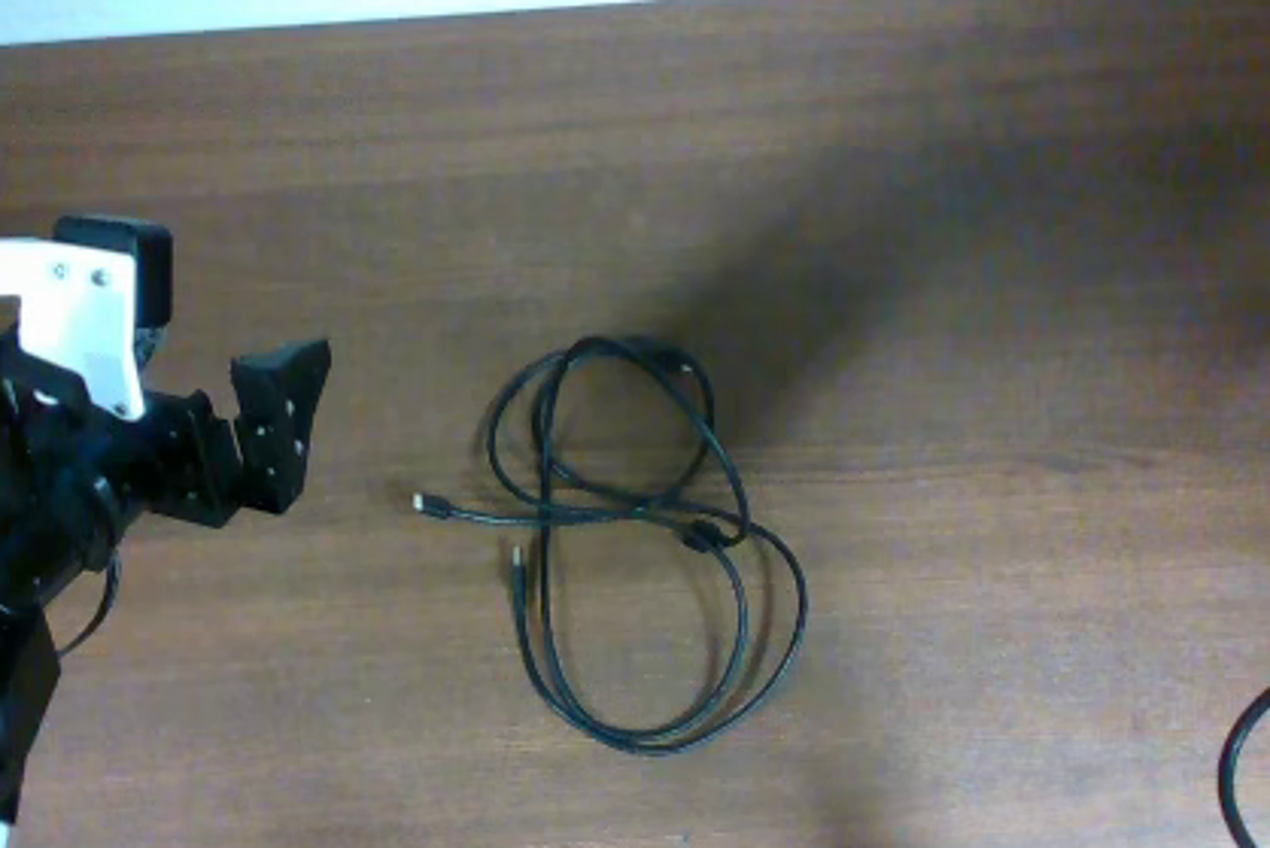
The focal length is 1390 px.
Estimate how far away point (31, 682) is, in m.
0.486
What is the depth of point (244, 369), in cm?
56.9
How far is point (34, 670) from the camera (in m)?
0.488
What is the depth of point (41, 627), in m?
0.493
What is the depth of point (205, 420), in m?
0.563
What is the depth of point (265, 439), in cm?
57.6
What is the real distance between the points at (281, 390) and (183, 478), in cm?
5.6
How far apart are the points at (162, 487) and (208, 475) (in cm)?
2.5
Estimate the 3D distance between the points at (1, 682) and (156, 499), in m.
0.139
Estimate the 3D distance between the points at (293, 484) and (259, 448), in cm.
2.4
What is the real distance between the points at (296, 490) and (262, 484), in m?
0.015
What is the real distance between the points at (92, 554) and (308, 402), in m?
0.122
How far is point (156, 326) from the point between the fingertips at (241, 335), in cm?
4.8
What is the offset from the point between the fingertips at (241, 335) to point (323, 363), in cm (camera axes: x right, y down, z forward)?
4.2, 1.6, -2.7
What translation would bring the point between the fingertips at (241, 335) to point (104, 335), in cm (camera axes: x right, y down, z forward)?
-6.1, 0.2, -1.4
